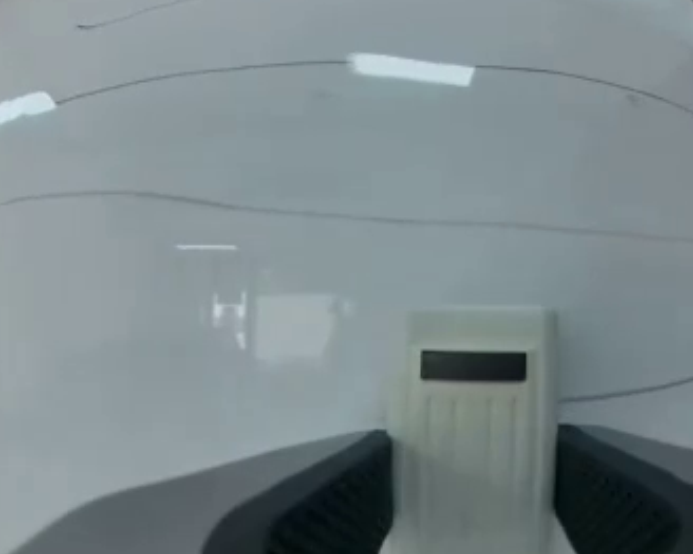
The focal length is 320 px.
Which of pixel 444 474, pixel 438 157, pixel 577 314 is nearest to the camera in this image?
pixel 444 474

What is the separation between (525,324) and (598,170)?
0.120 meters

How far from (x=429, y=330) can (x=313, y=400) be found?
70 millimetres

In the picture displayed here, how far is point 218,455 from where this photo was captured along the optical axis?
0.137 metres

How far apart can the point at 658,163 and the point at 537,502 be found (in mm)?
195

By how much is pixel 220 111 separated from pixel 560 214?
0.189 m

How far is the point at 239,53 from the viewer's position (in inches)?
7.09

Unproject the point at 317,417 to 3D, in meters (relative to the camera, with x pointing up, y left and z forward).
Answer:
(-0.058, 0.014, 0.133)

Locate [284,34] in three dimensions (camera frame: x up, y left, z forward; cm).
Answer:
(14.5, 4.9, 17.8)

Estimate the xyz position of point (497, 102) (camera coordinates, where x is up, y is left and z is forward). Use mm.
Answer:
(97, -75, 145)

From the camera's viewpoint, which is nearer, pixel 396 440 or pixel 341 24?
pixel 396 440

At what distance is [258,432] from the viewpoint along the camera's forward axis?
0.136 m

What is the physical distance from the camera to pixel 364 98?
0.158m

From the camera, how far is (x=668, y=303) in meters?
0.107

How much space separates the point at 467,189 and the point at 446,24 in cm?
12.0

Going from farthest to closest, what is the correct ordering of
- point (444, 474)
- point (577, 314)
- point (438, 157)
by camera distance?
point (438, 157)
point (577, 314)
point (444, 474)

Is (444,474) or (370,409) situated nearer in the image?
(444,474)

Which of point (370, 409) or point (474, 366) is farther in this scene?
point (370, 409)

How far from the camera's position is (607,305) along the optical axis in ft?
0.379

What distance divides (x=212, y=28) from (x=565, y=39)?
23.8 centimetres

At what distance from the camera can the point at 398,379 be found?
0.089m

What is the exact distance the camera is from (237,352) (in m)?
0.144

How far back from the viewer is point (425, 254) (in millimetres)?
137
